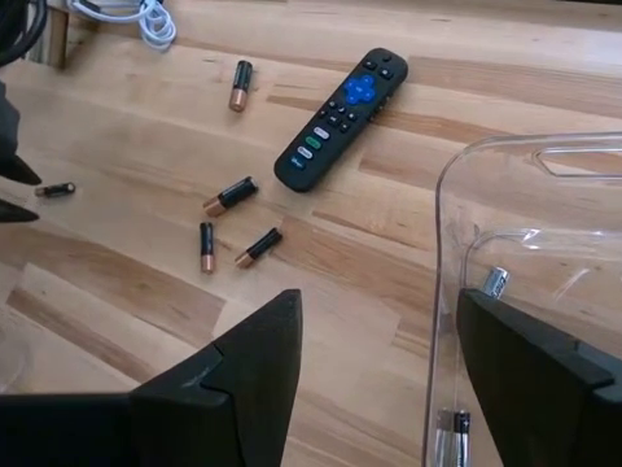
How far is pixel (x=30, y=212) from pixel (x=8, y=356)? [millimetres] Leave out the unit.
135
Report the depth value at pixel (x=465, y=332). [millimetres] Leave out the unit.
98
Tell me how far it is between pixel (x=284, y=82) and pixel (x=442, y=385). [millimetres] Leave out the unit.
295
Compute the depth of pixel (x=296, y=317) in camera coordinates. [millimetres] Leave out the unit.
94
How far back from the lens is pixel (x=442, y=385)? [millimetres] Leave out the unit.
274
Which is at a greater distance from the camera, pixel (x=30, y=212) or pixel (x=511, y=73)?
pixel (x=30, y=212)
